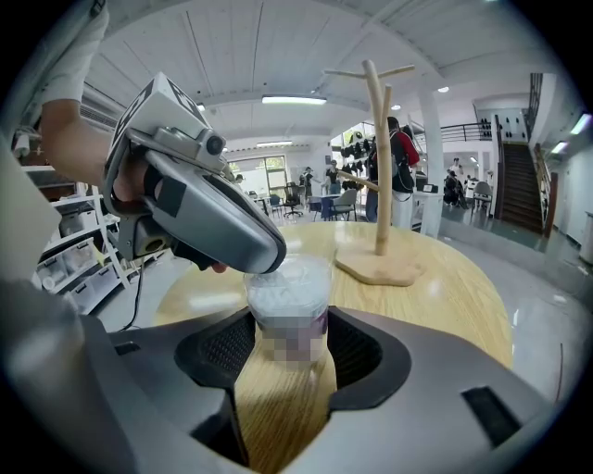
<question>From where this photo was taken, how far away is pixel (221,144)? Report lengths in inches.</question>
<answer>4.3 in</answer>
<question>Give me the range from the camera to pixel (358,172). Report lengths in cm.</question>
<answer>299.4 cm</answer>
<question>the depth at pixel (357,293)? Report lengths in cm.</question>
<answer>16.1 cm</answer>
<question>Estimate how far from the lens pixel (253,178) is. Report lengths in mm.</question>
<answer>5196 mm</answer>
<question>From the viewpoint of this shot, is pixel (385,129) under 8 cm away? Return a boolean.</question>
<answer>false</answer>
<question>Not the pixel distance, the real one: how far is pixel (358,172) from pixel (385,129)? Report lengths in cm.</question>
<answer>345.2 cm</answer>
